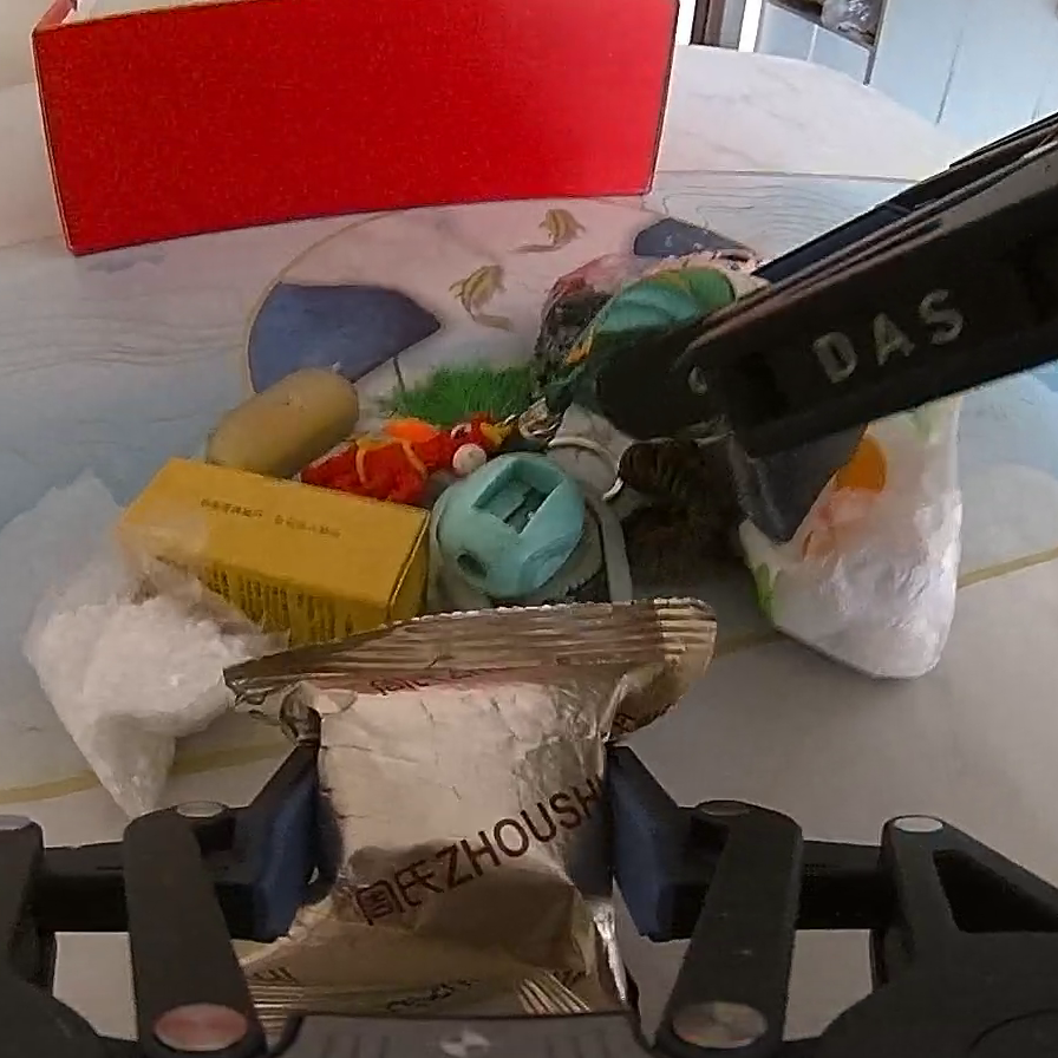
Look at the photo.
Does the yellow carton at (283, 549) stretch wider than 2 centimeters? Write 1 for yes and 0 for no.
1
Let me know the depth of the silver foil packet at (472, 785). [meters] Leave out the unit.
0.126
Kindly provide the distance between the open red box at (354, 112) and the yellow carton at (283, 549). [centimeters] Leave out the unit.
23.6
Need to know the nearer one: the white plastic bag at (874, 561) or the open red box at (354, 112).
white plastic bag
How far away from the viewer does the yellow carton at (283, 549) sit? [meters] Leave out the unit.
0.197
